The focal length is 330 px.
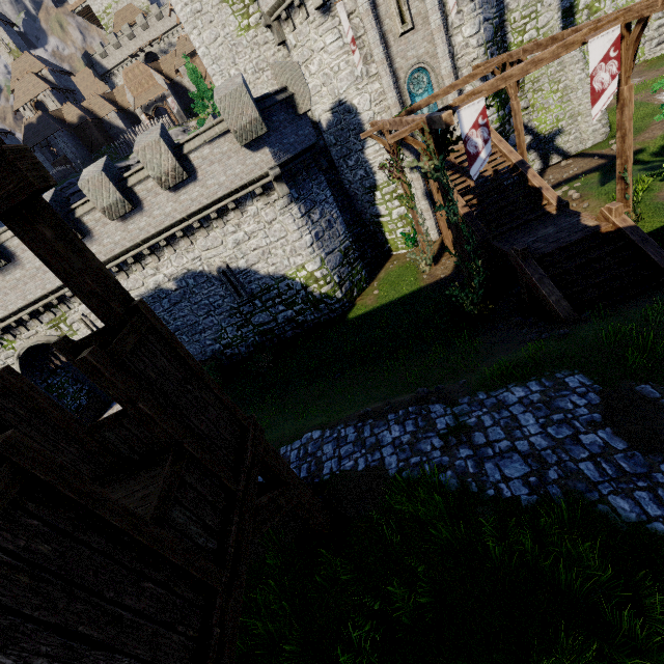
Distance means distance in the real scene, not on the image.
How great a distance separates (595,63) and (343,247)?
12106 mm

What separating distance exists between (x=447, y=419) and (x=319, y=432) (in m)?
3.40

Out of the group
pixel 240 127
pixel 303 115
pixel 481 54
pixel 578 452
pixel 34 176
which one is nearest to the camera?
pixel 34 176

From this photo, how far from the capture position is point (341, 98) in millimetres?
17906

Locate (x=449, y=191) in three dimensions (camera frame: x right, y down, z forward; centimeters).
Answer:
(390, -466, 1100)

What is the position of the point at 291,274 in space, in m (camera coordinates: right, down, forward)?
(-2.24, -3.15, 18.16)

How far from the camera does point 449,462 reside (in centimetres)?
621

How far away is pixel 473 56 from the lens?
17047 millimetres

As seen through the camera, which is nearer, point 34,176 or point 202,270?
point 34,176

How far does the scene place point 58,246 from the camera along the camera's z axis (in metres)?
3.07

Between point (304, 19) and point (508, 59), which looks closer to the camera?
point (508, 59)

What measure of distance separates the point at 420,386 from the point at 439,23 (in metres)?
17.5

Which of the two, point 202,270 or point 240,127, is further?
point 202,270

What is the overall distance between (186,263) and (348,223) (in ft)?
34.3

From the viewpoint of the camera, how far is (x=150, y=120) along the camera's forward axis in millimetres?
51438

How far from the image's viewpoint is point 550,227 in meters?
12.3

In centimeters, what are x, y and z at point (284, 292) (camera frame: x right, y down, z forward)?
(-265, -224, 1866)

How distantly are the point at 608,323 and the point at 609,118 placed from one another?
888 inches

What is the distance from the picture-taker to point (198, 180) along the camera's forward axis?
15.0 meters

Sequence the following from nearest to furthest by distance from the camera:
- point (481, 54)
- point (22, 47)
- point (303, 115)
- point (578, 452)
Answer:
point (578, 452)
point (303, 115)
point (481, 54)
point (22, 47)

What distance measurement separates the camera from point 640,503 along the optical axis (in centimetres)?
466

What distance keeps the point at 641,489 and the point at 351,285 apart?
1606cm

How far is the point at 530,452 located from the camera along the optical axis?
577cm
